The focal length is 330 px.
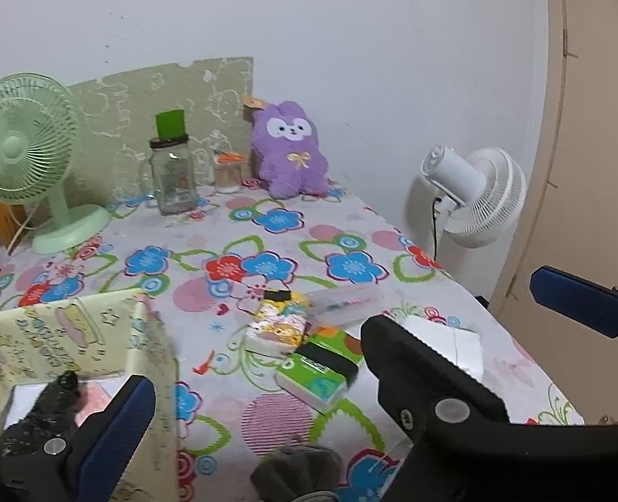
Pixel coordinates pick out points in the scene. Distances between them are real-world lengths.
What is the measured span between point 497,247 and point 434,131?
682 millimetres

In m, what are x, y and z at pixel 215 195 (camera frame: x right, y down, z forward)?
(-0.191, -0.117, 0.643)

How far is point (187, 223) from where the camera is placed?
1.712 feet

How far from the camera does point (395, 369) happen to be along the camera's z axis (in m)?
0.08

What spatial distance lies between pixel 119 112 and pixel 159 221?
266mm

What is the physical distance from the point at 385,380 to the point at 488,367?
0.891ft

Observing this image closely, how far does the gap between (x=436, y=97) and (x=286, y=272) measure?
72.0 cm

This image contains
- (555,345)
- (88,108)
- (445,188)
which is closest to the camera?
(88,108)

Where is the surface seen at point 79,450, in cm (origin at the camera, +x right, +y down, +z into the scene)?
(-5.9, 5.0, 5.6)

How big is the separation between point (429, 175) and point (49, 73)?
88.5 cm

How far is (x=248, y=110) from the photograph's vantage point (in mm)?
652

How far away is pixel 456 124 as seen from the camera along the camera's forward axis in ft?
2.83

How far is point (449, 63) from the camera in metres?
0.75

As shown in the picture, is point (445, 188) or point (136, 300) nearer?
point (136, 300)

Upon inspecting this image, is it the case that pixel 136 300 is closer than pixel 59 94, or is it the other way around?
pixel 136 300

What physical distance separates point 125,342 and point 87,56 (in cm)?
60.2

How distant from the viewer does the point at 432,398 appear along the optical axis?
6.6 centimetres

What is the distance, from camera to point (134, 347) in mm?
166

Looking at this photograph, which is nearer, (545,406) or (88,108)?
(545,406)

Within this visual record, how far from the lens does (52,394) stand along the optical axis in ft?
0.58

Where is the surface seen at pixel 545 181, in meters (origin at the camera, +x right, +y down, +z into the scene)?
(0.900, -0.291, 0.973)

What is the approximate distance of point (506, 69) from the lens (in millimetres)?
816

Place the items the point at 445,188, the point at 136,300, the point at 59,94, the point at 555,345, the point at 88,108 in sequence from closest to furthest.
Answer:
the point at 136,300, the point at 59,94, the point at 88,108, the point at 445,188, the point at 555,345
